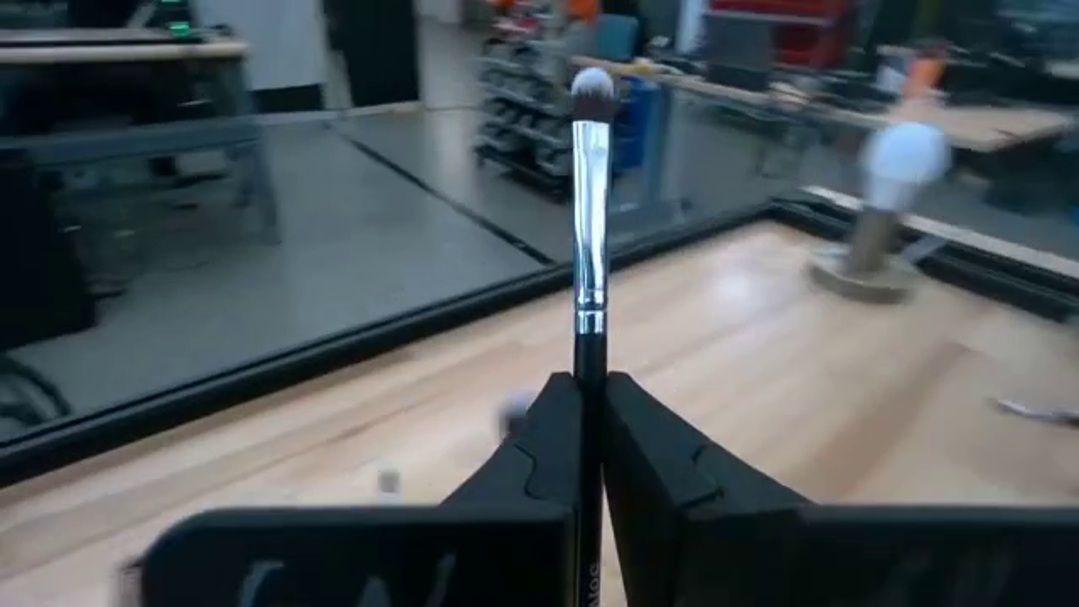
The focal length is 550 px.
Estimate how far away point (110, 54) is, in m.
1.92
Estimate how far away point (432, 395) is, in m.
0.37
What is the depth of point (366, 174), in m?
3.38
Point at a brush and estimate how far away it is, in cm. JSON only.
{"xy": [594, 85], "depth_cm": 10.5}
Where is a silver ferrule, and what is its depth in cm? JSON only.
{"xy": [590, 132], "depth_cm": 10.2}
